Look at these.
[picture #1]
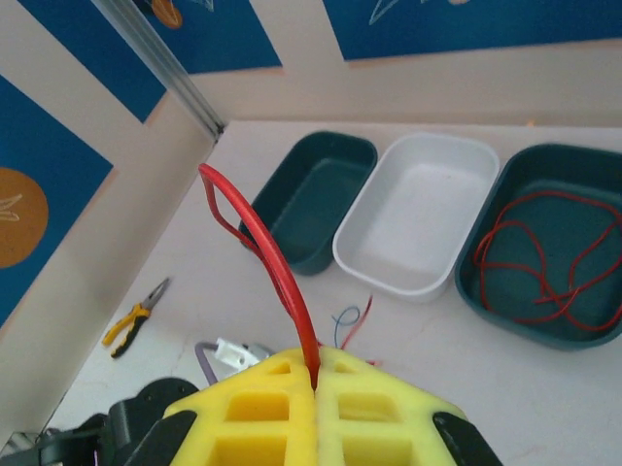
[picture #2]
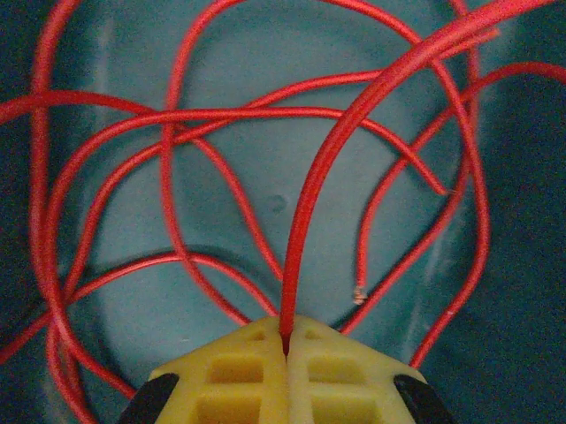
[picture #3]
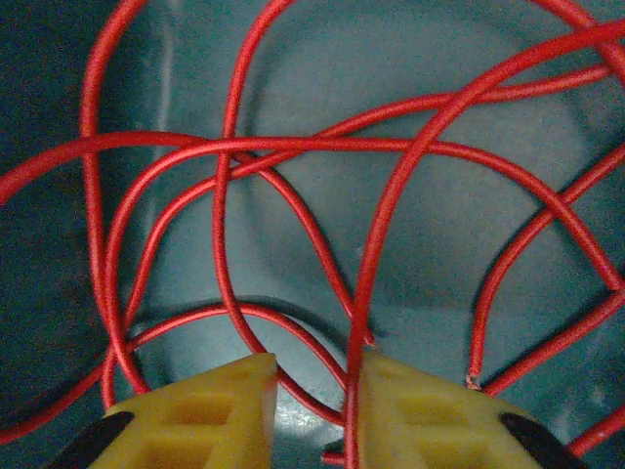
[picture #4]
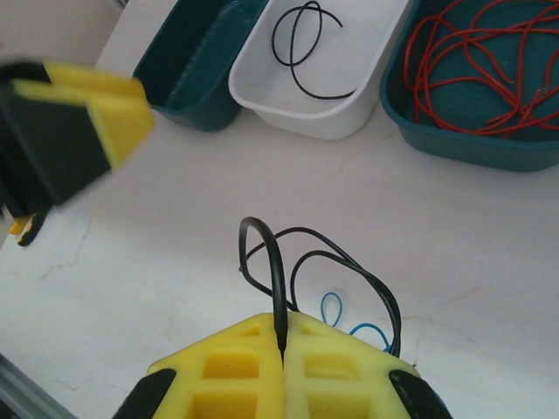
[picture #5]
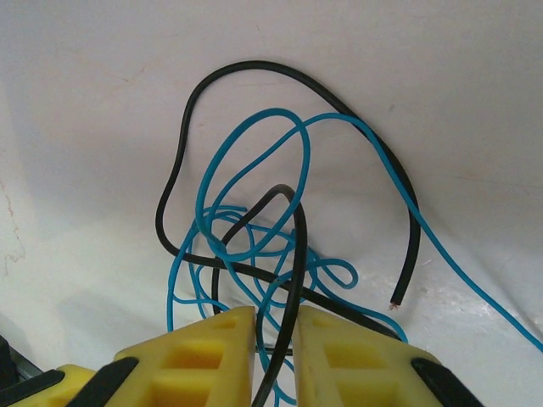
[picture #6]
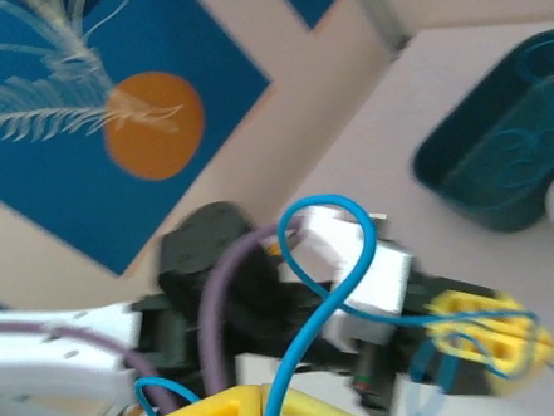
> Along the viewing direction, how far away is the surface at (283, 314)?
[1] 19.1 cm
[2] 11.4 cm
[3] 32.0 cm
[3]
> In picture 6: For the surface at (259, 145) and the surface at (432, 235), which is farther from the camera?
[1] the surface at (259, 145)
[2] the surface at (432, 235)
[1]
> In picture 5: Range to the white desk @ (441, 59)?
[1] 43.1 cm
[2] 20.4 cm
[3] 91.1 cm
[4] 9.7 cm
[4]
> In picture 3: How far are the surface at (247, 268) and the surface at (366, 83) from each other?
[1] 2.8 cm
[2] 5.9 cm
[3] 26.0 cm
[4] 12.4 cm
[2]
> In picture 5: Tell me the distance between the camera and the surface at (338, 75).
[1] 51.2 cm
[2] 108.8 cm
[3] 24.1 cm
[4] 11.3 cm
[4]
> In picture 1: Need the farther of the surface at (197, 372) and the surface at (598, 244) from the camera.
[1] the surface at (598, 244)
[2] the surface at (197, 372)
[2]
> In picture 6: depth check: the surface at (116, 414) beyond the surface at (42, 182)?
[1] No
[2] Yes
[2]
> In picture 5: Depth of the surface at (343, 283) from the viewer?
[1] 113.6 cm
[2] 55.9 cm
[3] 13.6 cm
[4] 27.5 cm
[3]
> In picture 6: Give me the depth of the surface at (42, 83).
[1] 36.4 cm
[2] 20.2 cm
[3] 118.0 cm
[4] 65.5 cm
[4]
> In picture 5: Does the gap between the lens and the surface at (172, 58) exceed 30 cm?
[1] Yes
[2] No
[2]
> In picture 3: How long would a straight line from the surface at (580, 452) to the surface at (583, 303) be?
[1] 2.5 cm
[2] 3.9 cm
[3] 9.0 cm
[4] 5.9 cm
[2]
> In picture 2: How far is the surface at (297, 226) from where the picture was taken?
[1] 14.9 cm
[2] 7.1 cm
[2]
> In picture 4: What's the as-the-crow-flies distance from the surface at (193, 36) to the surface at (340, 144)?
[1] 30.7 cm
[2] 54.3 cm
[1]
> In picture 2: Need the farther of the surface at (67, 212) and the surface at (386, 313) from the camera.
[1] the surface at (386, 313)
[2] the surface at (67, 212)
[1]
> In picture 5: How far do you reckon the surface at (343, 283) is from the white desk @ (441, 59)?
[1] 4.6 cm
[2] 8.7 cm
[2]
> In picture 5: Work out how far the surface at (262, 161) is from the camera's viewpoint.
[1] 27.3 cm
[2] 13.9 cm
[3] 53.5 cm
[2]
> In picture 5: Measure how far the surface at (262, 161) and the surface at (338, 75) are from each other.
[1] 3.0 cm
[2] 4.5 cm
[2]
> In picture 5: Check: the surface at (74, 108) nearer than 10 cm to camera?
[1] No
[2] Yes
[1]
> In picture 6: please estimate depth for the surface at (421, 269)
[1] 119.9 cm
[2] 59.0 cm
[2]
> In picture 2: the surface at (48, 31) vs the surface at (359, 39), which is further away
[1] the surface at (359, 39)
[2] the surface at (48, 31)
[1]
